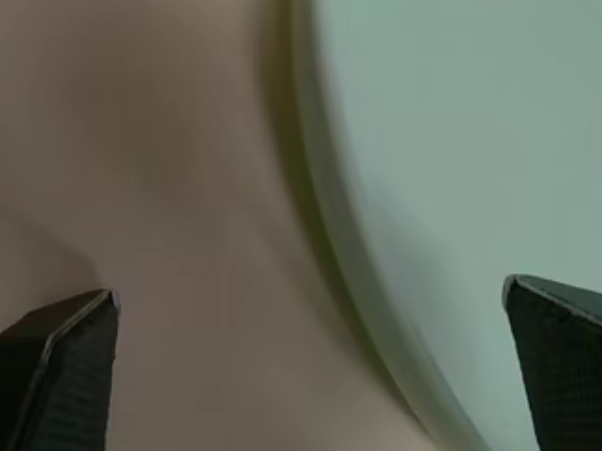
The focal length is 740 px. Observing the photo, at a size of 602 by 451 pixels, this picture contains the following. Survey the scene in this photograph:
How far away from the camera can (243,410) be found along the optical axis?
4.43 inches

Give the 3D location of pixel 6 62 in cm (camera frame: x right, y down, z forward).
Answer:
(-4.4, -2.4, 10.7)

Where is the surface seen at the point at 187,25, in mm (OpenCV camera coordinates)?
(-20, -35, 131)

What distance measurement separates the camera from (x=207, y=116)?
12.7 centimetres

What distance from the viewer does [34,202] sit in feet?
0.337

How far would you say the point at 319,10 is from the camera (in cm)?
12.5

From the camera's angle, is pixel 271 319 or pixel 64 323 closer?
pixel 64 323

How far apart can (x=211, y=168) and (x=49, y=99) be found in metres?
0.029

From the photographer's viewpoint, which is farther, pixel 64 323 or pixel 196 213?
pixel 196 213

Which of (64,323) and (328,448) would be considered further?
(328,448)

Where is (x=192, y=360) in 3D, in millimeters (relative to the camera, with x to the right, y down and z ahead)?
(-16, 20, 110)

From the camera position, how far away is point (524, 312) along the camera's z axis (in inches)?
3.90

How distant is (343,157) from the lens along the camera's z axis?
120 millimetres

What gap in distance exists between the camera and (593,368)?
8.0 centimetres

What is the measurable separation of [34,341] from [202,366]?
39 millimetres

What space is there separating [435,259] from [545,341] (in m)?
0.042

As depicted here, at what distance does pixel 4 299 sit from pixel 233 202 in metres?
0.043

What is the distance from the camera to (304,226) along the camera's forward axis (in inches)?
5.25

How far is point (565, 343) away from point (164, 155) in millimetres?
67

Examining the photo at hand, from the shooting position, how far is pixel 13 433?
0.063m
